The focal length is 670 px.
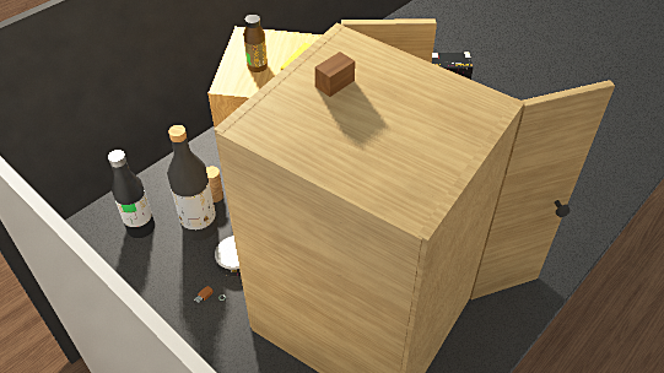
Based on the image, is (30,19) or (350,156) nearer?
(350,156)

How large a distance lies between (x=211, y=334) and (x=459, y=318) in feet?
1.615

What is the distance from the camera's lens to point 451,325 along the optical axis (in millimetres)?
1322

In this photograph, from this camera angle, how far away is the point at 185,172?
1336 millimetres

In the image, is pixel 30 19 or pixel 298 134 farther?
pixel 30 19

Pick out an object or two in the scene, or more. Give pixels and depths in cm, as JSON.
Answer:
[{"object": "bottle", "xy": [130, 198], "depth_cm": 139.6}, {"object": "block", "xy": [334, 74], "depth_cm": 95.1}]

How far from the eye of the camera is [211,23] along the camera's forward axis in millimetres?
1888

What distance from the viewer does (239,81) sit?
56.46 inches

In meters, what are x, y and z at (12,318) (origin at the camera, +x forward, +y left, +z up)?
(2.415, 1.082, -0.446)

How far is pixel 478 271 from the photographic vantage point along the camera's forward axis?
1.307m

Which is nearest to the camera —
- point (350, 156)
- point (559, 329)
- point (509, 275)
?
point (350, 156)

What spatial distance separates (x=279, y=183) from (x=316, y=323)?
334 millimetres

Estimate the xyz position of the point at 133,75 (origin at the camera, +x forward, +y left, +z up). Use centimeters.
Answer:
(179.0, 52.0, 29.3)

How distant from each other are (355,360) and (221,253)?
0.410 metres

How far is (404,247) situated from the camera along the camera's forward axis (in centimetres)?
84.3

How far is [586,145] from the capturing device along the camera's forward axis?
1.093m

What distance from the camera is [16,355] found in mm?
2327

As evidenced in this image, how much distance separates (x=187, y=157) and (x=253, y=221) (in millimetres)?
346
